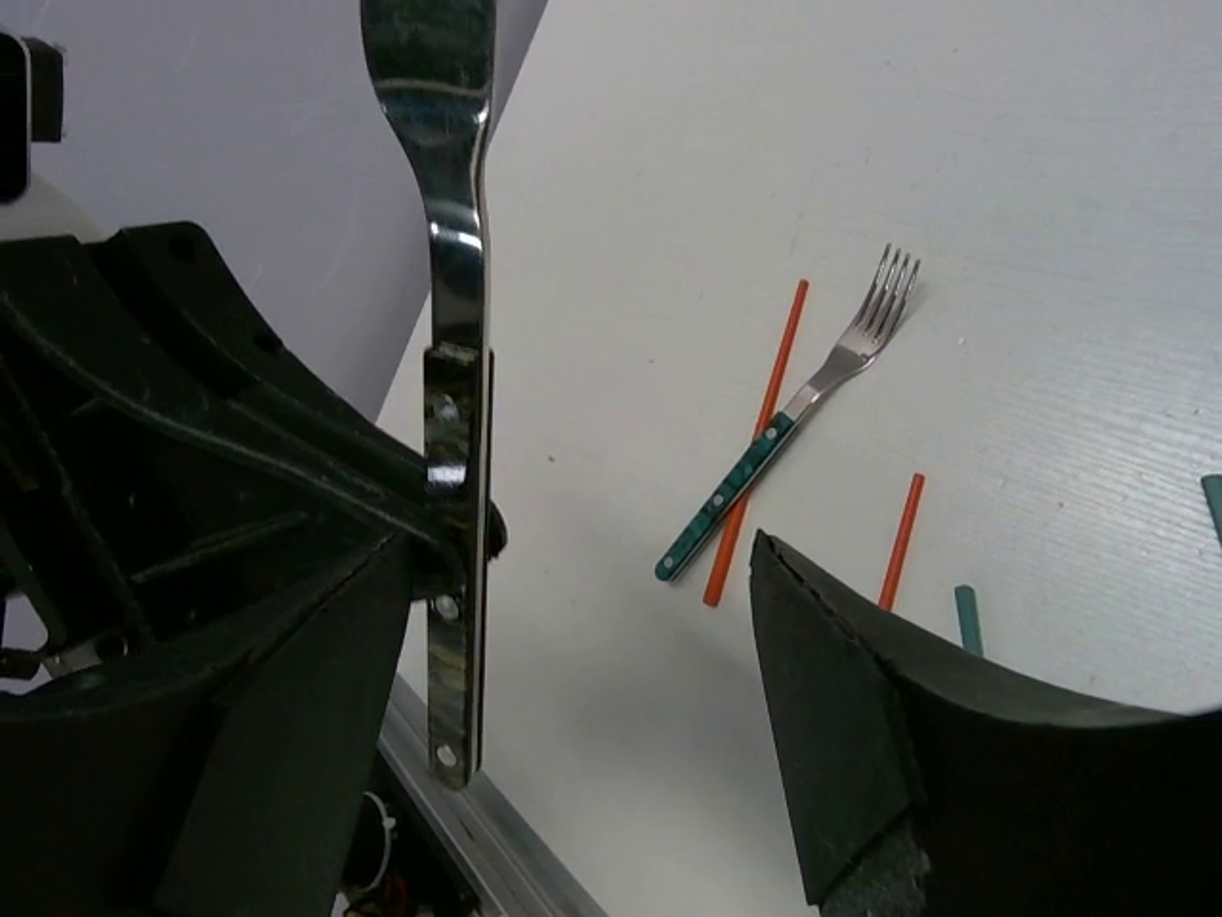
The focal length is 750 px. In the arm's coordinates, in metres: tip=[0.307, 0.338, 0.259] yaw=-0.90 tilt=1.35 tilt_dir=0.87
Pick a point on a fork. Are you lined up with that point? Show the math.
Fork: at (875, 323)
Going straight down, the gripper lands at: (973, 667)
Offset right in the image: about -0.016 m
Offset up in the image: about 0.173 m
Image right, in the arm's axes = (cos(yaw), sin(yaw)) = (cos(-0.90), sin(-0.90)) = (0.622, -0.783)
Image up, in the arm's axes = (-sin(yaw), cos(yaw)) = (0.783, 0.622)
Move = offset right * image right + offset up * image up = -0.016 * (0.622, -0.783) + 0.173 * (0.783, 0.622) = (0.126, 0.120) m
New position = tip + move = (0.307, 0.338) + (0.126, 0.120) = (0.433, 0.458) m
Length of the move = sqrt(0.126^2 + 0.120^2) = 0.174 m
Lined up (within 0.02 m)? 0.174 >= 0.02, so no
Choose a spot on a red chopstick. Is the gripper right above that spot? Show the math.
Red chopstick: at (736, 516)
Going straight down, the gripper lands at: (973, 667)
Offset right in the image: about -0.108 m
Offset up in the image: about 0.089 m
Image right, in the arm's axes = (cos(yaw), sin(yaw)) = (cos(-0.90), sin(-0.90)) = (0.622, -0.783)
Image up, in the arm's axes = (-sin(yaw), cos(yaw)) = (0.783, 0.622)
Move = offset right * image right + offset up * image up = -0.108 * (0.622, -0.783) + 0.089 * (0.783, 0.622) = (0.003, 0.140) m
New position = tip + move = (0.307, 0.338) + (0.003, 0.140) = (0.310, 0.478) m
Length of the move = sqrt(0.003^2 + 0.140^2) = 0.140 m
Lined up (within 0.02 m)? 0.140 >= 0.02, so no
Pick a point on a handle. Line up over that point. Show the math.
Handle: at (770, 440)
Going straight down, the gripper lands at: (973, 667)
Offset right in the image: about -0.077 m
Offset up in the image: about 0.121 m
Image right, in the arm's axes = (cos(yaw), sin(yaw)) = (cos(-0.90), sin(-0.90)) = (0.622, -0.783)
Image up, in the arm's axes = (-sin(yaw), cos(yaw)) = (0.783, 0.622)
Move = offset right * image right + offset up * image up = -0.077 * (0.622, -0.783) + 0.121 * (0.783, 0.622) = (0.047, 0.136) m
New position = tip + move = (0.307, 0.338) + (0.047, 0.136) = (0.354, 0.474) m
Length of the move = sqrt(0.047^2 + 0.136^2) = 0.144 m
Lined up to begin with (within 0.02 m)? 0.144 >= 0.02, so no
